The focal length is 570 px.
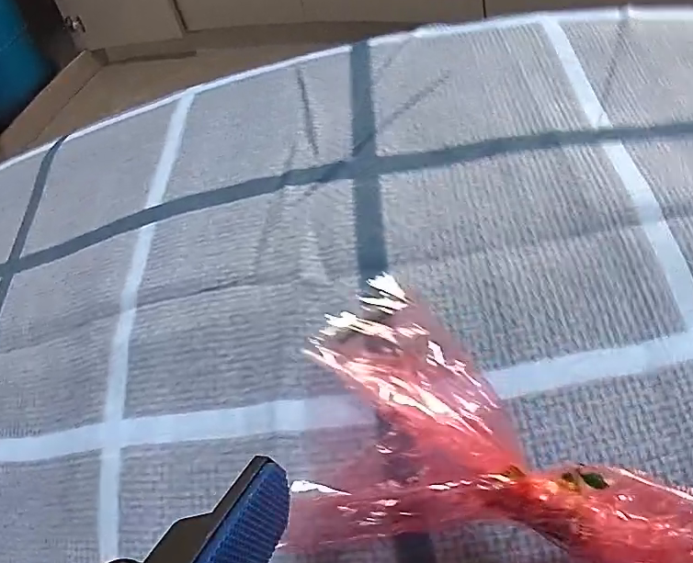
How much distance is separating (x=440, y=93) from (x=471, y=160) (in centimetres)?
5.0

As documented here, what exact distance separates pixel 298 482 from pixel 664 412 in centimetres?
11.4

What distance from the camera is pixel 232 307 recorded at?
8.28 inches

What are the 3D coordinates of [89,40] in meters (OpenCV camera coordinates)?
(-0.855, -0.742, 1.559)

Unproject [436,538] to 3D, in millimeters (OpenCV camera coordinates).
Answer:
(23, 73, 148)

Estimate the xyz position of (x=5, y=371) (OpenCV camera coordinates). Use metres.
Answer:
(-0.168, 0.039, 0.236)

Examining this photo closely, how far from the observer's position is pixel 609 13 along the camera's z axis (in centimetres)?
27.5

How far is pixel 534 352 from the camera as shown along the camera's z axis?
0.171 meters

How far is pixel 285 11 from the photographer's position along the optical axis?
48.45 inches

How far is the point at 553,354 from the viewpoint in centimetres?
16.9

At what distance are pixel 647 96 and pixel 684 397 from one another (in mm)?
153

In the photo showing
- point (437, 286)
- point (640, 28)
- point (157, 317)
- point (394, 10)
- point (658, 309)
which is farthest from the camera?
point (394, 10)

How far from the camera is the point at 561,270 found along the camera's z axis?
0.186 metres

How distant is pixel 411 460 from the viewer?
0.506 ft

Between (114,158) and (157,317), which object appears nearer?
(157,317)

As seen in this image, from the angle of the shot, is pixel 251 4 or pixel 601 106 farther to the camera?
pixel 251 4

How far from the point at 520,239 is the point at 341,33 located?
117.1cm

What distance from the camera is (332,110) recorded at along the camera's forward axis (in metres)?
0.266

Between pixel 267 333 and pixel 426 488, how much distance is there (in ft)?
0.268

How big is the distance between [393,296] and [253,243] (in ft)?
0.214

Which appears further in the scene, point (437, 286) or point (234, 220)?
point (234, 220)

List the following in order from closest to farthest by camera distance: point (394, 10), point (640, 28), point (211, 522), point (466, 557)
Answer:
point (211, 522)
point (466, 557)
point (640, 28)
point (394, 10)

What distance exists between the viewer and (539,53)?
26.1 centimetres
